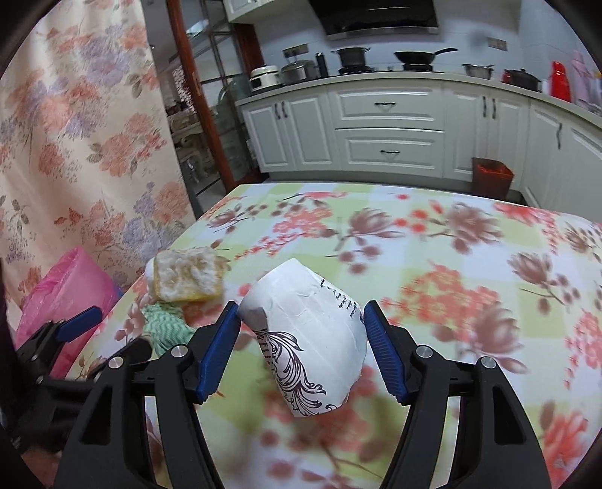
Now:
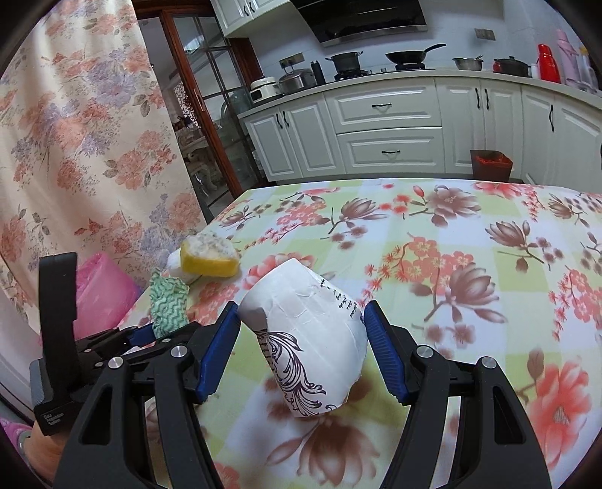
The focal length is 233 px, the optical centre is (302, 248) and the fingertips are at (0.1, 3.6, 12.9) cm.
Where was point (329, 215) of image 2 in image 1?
[335, 226]
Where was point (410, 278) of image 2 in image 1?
[432, 317]
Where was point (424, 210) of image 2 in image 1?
[445, 231]
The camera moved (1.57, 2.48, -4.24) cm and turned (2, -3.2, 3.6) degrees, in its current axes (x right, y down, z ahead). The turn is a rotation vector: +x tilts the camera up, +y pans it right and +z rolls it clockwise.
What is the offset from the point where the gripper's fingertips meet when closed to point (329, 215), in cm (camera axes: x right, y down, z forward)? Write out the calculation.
In image 1: (335, 226)
Lens distortion: small
Without the rotation = (335, 226) rotated by (-2, 3.2, -3.6) degrees = (347, 232)
Disparity in x = 347 − 329 = 18 px
Pixels from centre = 347 − 302 = 45 px
Depth = (focal length × move right − pixels from centre × move ahead) / disparity = (233 × 1.57 − 45 × (-4.24)) / 18 = (365.81 − (-190.8)) / 18 = 556.61 / 18 = 30.9 cm
Right of the camera = (x − centre x) × depth / focal length = (329 − 302) × 30.9 / 233 = 3.6 cm
Down from the camera = (y − centre y) × depth / focal length = (215 − 248) × 30.9 / 233 = -4.4 cm
From the fingertips = (right, down, depth) − fingertips = (3.6, -4.4, 30.9) − (0.1, 3.6, 12.9) = (3.5, -8.0, 18.0) cm
Would the fingertips close on that exact spot? no
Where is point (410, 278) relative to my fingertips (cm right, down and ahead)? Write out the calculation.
In image 1: (432, 317)
Lens distortion: too large to triangulate
Depth ≈ 18.3 cm
Right of the camera ≈ 9.2 cm
Down from the camera ≈ 2.5 cm
From the fingertips = (right, down, depth) − fingertips = (9.2, 2.5, 18.3) − (0.1, 3.6, 12.9) = (9.1, -1.1, 5.4) cm
Would the fingertips close on that exact spot? no
